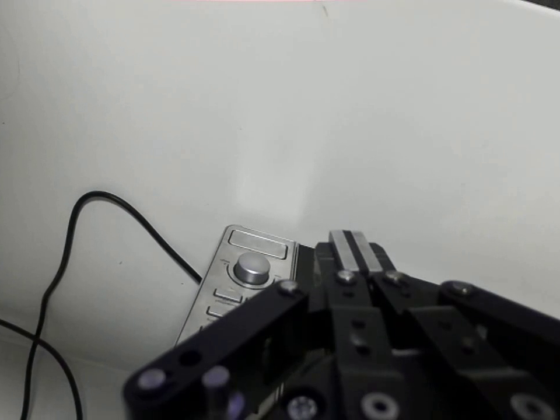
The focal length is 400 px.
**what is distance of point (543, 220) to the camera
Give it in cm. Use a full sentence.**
The distance from the camera to point (543, 220) is 41.1 cm.

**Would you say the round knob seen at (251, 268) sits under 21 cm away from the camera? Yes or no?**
No

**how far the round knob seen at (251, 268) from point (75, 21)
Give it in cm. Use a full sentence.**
The estimated distance from point (75, 21) to the round knob seen at (251, 268) is 27.8 cm.

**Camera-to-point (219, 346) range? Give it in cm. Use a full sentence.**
Point (219, 346) lies at roughly 9.3 cm from the camera.

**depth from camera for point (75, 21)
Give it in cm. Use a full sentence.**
From the viewpoint of this photo, point (75, 21) is 36.1 cm away.

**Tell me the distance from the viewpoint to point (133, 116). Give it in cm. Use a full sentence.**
The z-distance from the camera to point (133, 116) is 39.9 cm.

